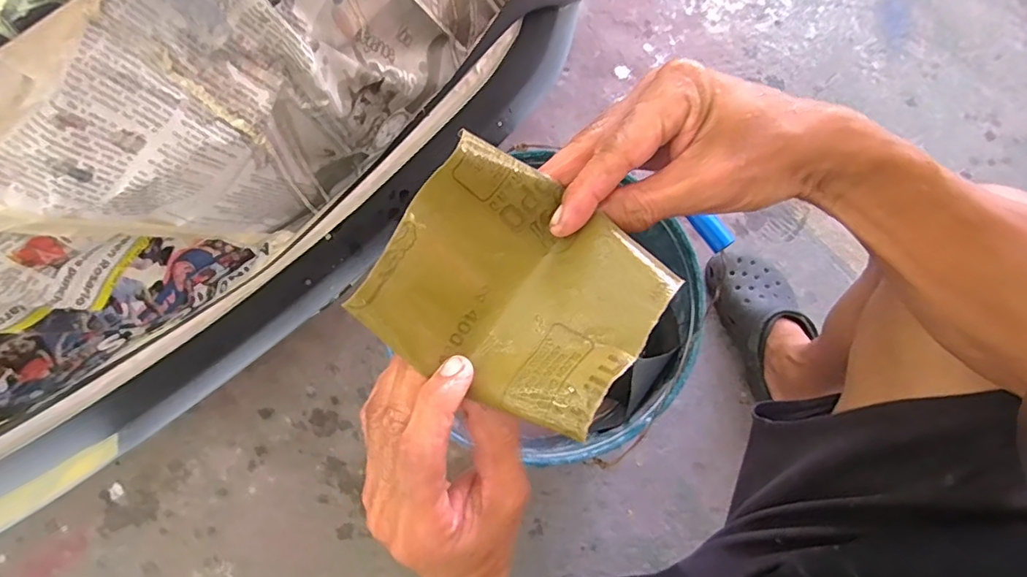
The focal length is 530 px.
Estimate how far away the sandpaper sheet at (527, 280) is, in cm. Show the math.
Endpoints: (404, 212), (634, 363)
Actual size ≈ 12.9 cm
Apparent size = √((634 - 404)² + (363 - 212)²) = 275 px
Distance = focal length × actual size / apparent size = 530 × 12.9 / 275 = 24.9 cm
